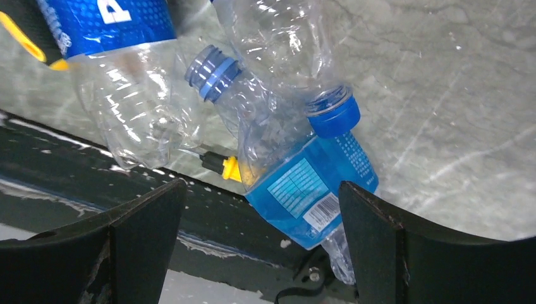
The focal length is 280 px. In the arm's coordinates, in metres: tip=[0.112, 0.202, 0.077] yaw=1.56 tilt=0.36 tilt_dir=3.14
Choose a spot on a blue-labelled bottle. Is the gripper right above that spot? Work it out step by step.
Blue-labelled bottle: pixel (296, 161)
Where the gripper would land: (265, 143)
Gap right in the picture ≈ 0.022 m
Gap up in the picture ≈ -0.012 m
Picture right, in the arm's axes = (cos(yaw), sin(yaw)) = (cos(1.56), sin(1.56)) = (0.011, 1.000)
Picture up, in the arm's axes = (-sin(yaw), cos(yaw)) = (-1.000, 0.011)
Move = gap right · picture right + gap up · picture up = 0.022 · (0.011, 1.000) + (-0.012) · (-1.000, 0.011) = (0.012, 0.022) m
New position = tip + move = (0.112, 0.202) + (0.012, 0.022) = (0.124, 0.224) m
Length of the move = √(0.012² + 0.022²) = 0.025 m
Lined up (within 0.02 m)? 0.025 ≥ 0.02, so no
